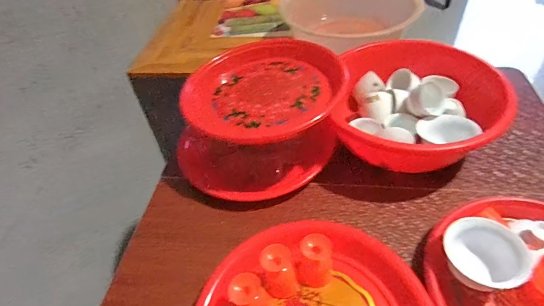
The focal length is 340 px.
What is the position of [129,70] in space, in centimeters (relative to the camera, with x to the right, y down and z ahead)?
(-37.1, -21.4, 88.1)

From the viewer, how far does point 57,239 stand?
0.662 metres

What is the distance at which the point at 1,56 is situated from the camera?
0.538m

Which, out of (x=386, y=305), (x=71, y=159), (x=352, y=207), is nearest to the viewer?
(x=386, y=305)

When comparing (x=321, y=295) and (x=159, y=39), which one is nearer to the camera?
(x=321, y=295)

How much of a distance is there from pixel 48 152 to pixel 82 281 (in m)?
0.288

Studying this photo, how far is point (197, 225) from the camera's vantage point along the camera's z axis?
1.644 feet

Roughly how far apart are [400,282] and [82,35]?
29.64 inches

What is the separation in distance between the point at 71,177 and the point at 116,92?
245 millimetres

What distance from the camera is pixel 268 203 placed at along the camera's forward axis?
0.527 meters

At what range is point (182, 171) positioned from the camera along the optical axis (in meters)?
0.535

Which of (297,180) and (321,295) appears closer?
(321,295)

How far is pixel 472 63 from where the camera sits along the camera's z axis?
0.536 meters

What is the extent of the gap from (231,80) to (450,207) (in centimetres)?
39.3

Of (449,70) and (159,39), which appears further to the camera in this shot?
(159,39)

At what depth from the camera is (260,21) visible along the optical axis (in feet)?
3.293

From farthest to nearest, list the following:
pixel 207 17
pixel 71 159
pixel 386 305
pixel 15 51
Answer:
pixel 207 17
pixel 71 159
pixel 15 51
pixel 386 305

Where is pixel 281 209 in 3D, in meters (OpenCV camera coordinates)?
(0.014, 0.087, 0.517)

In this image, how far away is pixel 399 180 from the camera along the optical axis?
0.509 metres

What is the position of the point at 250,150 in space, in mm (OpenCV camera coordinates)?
(-33, -4, 536)

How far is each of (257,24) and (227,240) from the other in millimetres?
717

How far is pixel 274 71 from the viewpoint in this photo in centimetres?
58.3

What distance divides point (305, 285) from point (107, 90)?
661 millimetres
